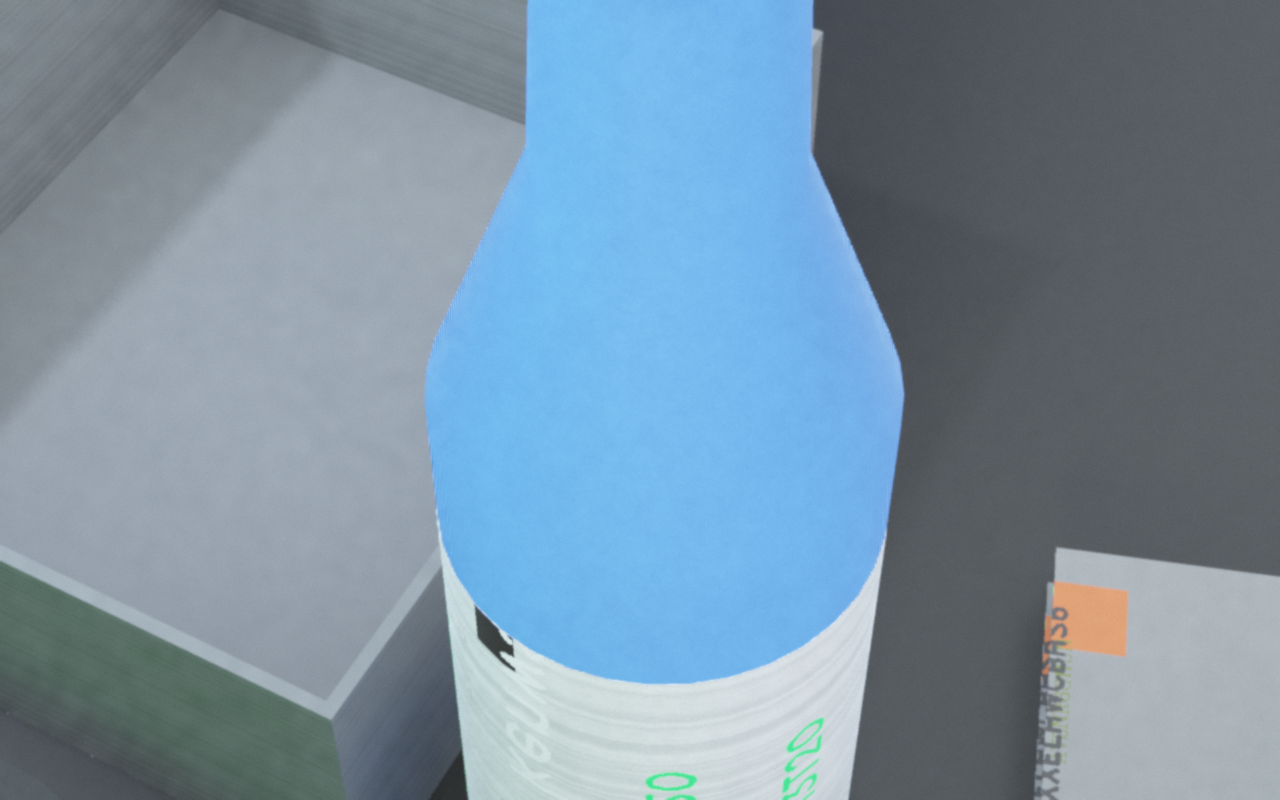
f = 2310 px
the surface at (83,143)-the surface at (1159,783) closer to camera:
the surface at (1159,783)
the surface at (1206,161) camera range:
509 mm
distance from camera to the surface at (905,725):
418 mm
nearer the camera, the surface at (301,302) or the surface at (525,310):
the surface at (525,310)
depth reading for the surface at (478,407):
273 mm
